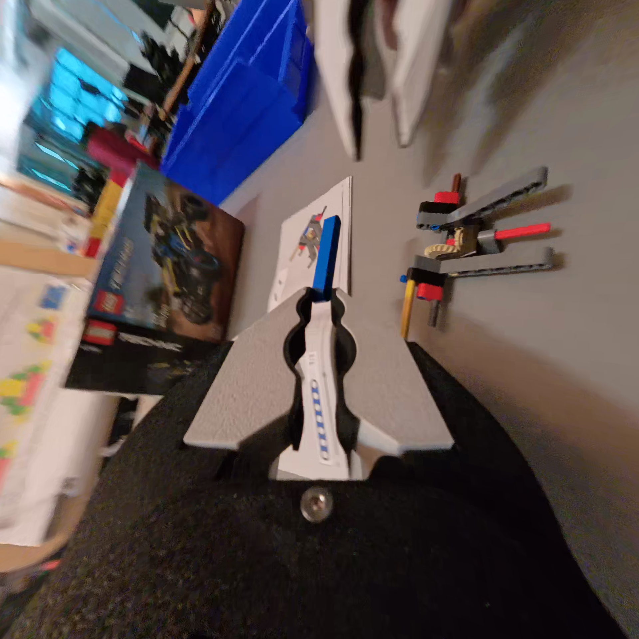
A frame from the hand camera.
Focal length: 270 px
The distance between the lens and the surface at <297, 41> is 36.4 cm.
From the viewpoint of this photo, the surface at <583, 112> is 14.5 cm away.
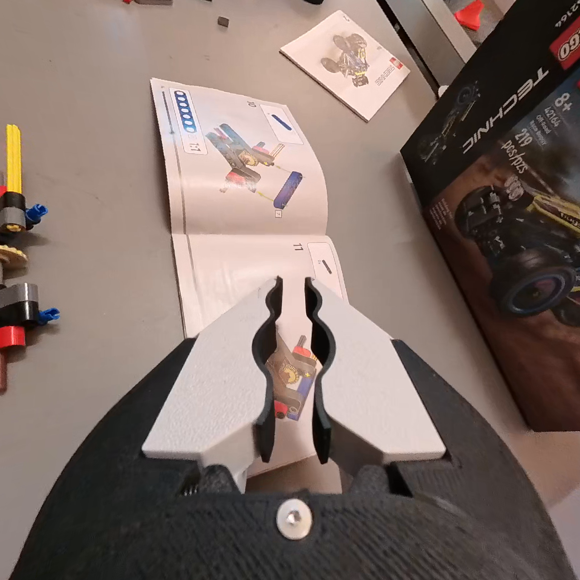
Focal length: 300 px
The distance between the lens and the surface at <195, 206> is 17.9 cm.
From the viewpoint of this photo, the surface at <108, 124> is 19.8 cm away.
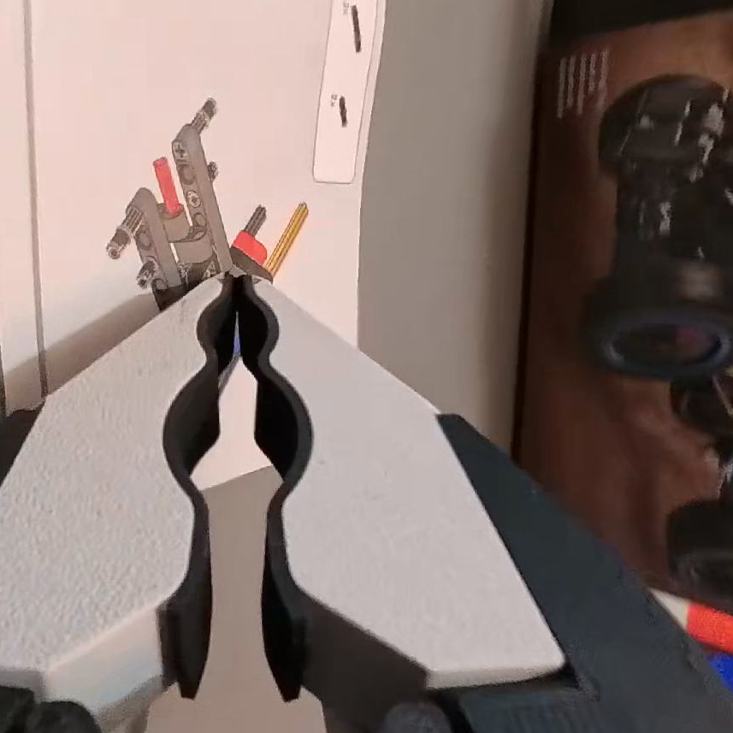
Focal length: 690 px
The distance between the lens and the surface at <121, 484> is 7.9 cm.
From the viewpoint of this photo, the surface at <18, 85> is 10.5 cm away.
